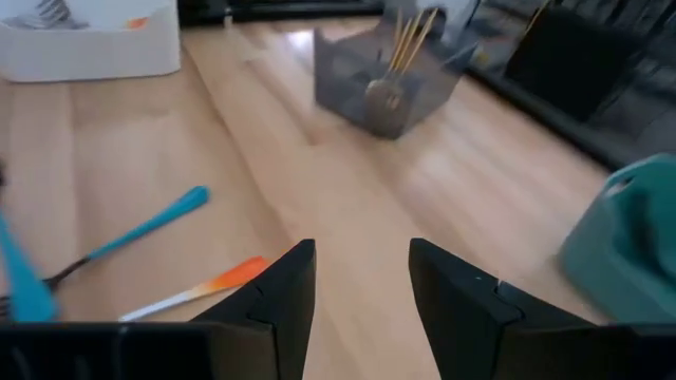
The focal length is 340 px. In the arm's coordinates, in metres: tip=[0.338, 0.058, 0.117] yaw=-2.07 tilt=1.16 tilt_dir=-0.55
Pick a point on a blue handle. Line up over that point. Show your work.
Blue handle: at (195, 196)
Going straight down, the gripper lands: below the picture
Error right in the picture ≈ -0.113 m
Error up in the picture ≈ 0.134 m
Picture right, in the arm's axes = (cos(yaw), sin(yaw)) = (cos(-2.07), sin(-2.07)) = (-0.479, -0.878)
Picture up, in the arm's axes = (-sin(yaw), cos(yaw)) = (0.878, -0.479)
Move = error right × picture right + error up × picture up = -0.113 × (-0.479, -0.878) + 0.134 × (0.878, -0.479) = (0.172, 0.035) m
Target = tip + move = (0.338, 0.058) + (0.172, 0.035) = (0.510, 0.093) m
Length of the move = √(0.172² + 0.035²) = 0.176 m
Lined up before the move (within 0.02 m)? 0.176 ≥ 0.02, so no
